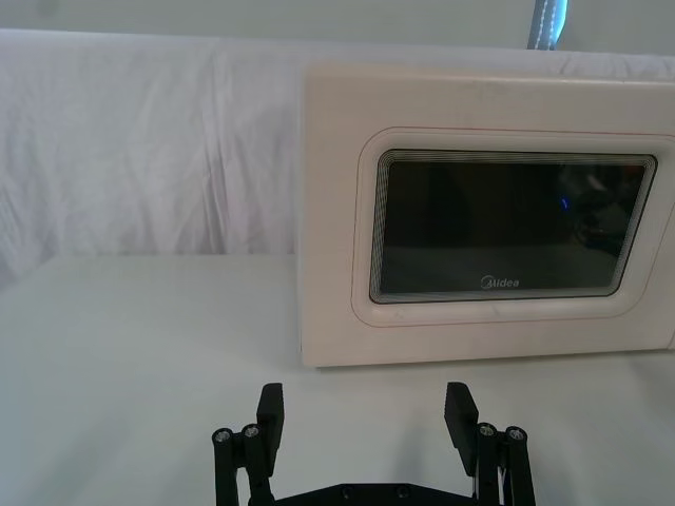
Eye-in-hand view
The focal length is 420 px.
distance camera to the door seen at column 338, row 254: 32 cm
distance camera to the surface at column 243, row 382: 37 cm
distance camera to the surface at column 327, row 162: 29 cm
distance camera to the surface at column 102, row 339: 42 cm
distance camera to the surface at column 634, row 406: 34 cm
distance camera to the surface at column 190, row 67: 59 cm
